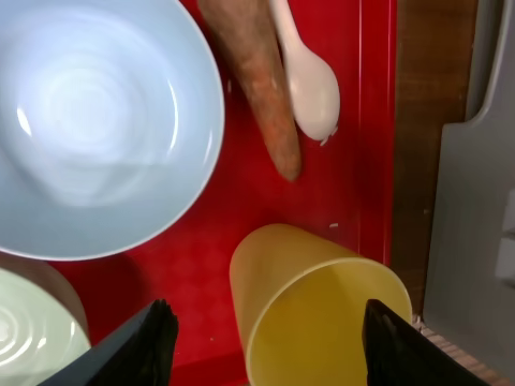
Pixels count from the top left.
> Give the two-axis move, ignoring depth, that centers the gripper on the white bowl located at (x=65, y=117).
3.9 in left and 1.2 in up
> What lateral offset do the fingertips have to make up to be aligned with the spoon located at (x=310, y=80)?
0.9 in right
> Tell me the horizontal and vertical moves to align the end effector with the carrot stick located at (x=266, y=102).
0.0 in left and 1.4 in up
> Tell me whether the jaws would still fall short of the carrot stick located at (x=266, y=102) once pushed 8 in along their axis.
no
> What vertical jog, in the gripper's own frame, puts the fingertips in line with the spoon located at (x=310, y=80)?
1.7 in up
